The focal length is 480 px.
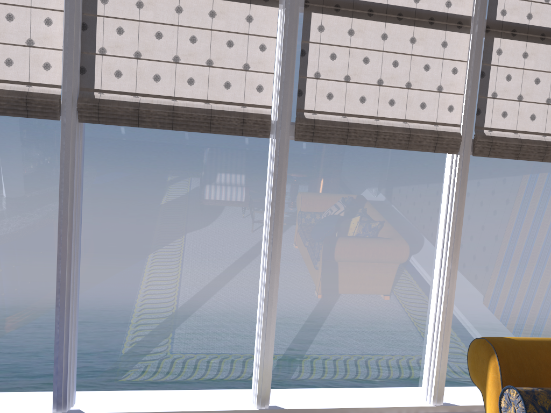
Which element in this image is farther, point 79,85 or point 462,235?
point 462,235

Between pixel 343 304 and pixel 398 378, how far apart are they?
505cm

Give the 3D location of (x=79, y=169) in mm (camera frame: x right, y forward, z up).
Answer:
(-1486, 3436, 306)

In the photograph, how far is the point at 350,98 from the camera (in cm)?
367

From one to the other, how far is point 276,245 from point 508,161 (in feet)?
88.2

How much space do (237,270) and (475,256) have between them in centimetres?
1319

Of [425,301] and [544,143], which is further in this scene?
[425,301]

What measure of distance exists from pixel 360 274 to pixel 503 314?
8078 mm

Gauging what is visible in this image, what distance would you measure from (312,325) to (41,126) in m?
17.1

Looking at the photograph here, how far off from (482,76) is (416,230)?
23.6 metres

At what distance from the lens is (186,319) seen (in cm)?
2404

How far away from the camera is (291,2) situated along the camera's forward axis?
3482 millimetres

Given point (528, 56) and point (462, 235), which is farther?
point (462, 235)

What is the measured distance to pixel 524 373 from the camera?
7.58ft

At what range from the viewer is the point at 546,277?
25.9m

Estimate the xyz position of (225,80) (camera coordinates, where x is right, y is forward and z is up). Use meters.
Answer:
(-0.44, 3.49, 0.96)

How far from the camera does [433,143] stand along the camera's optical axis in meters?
3.79

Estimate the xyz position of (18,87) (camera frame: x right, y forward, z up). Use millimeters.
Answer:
(-1821, 3246, 841)

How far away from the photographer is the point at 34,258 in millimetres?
21923

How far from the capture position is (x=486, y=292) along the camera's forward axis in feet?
86.2

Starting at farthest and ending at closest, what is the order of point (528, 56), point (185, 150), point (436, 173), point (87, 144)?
point (436, 173)
point (185, 150)
point (87, 144)
point (528, 56)

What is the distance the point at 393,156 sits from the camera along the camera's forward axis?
2752cm

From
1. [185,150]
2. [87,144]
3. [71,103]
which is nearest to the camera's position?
[71,103]
